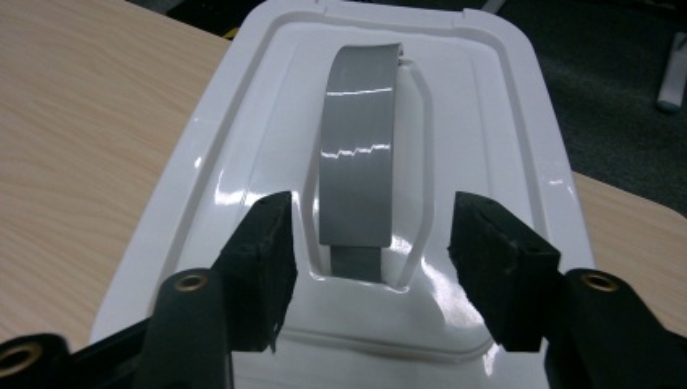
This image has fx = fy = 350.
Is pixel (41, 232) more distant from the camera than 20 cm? yes
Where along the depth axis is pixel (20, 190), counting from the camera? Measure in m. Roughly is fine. It's 0.30 m away.
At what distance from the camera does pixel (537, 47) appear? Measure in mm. Somewhere near 1455 mm.
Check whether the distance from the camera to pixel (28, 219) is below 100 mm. no
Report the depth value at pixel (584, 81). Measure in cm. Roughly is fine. 135 cm.
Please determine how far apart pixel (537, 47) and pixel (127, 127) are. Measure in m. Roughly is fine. Roughly 1.60 m in a straight line.
